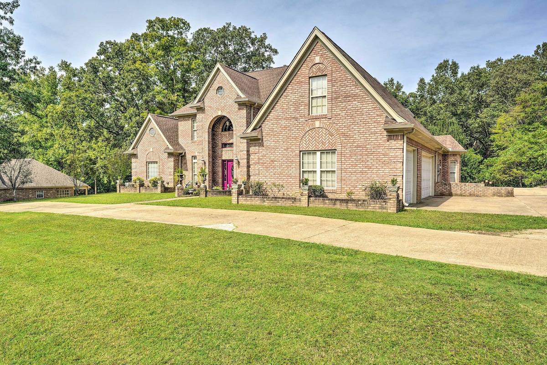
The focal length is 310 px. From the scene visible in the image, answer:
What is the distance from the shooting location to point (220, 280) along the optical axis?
4.71 m

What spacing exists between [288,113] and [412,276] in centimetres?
1241

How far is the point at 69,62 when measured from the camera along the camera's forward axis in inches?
1661

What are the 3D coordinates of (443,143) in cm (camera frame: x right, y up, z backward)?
(1332, 302, -2458)

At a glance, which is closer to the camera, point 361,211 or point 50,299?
point 50,299

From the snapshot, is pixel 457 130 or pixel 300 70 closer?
pixel 300 70

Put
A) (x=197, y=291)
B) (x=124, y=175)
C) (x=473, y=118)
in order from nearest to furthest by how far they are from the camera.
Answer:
1. (x=197, y=291)
2. (x=124, y=175)
3. (x=473, y=118)

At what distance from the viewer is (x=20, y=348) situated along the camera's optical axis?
119 inches

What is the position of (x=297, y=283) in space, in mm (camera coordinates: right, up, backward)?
(351, -1482, -4602)

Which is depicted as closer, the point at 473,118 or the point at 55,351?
the point at 55,351

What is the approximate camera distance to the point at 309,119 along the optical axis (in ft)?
51.3

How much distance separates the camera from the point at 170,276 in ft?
16.1

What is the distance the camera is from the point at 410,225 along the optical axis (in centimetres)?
948

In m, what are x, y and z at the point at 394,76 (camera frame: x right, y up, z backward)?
(18.48, 16.06, -47.69)

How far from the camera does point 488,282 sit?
462 cm

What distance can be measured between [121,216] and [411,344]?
10937mm

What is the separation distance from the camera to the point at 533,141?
2759cm

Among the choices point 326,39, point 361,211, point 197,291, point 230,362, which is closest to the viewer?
point 230,362

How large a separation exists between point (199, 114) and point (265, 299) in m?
22.3

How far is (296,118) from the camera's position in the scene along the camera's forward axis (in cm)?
1595

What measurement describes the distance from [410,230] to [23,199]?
32.7 metres

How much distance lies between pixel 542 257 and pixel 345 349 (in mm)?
5341

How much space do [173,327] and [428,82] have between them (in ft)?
176
